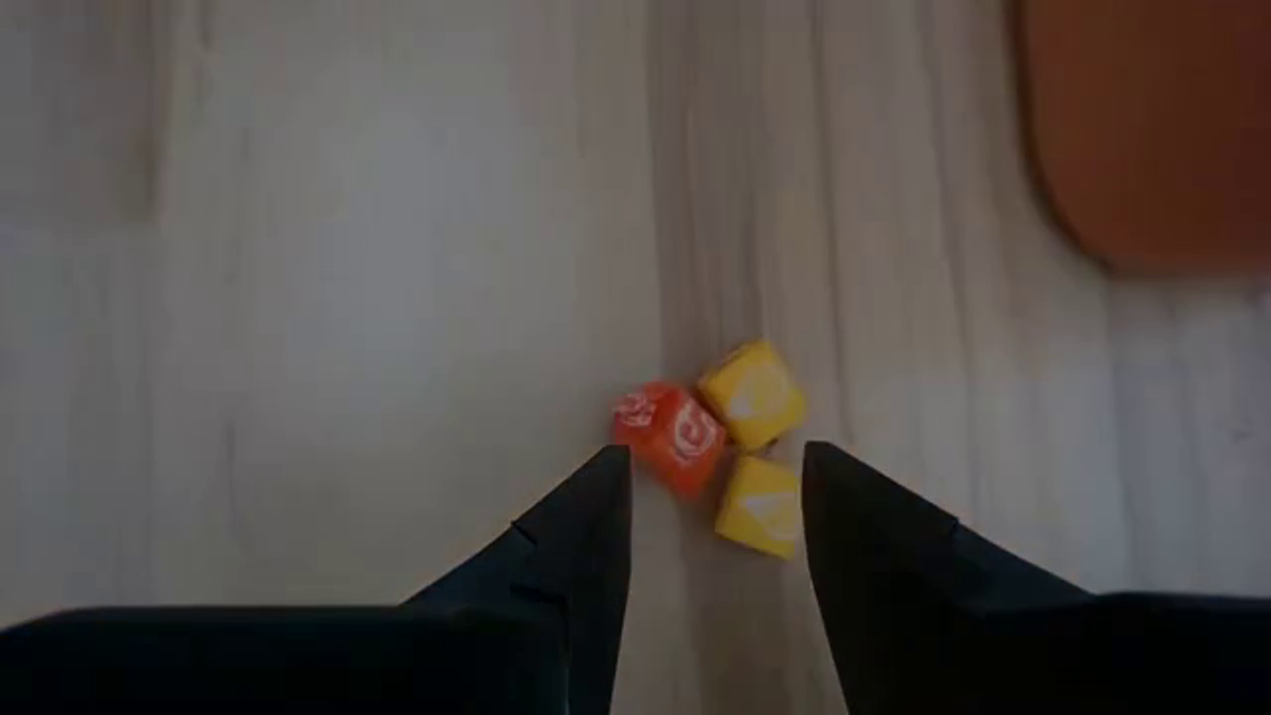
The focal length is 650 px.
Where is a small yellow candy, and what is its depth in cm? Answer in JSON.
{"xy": [761, 515], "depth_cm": 15.1}
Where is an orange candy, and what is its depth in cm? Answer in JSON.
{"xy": [668, 429], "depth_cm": 14.4}
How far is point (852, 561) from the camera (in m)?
0.08
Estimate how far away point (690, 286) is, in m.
0.16
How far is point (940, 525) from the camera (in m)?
0.07
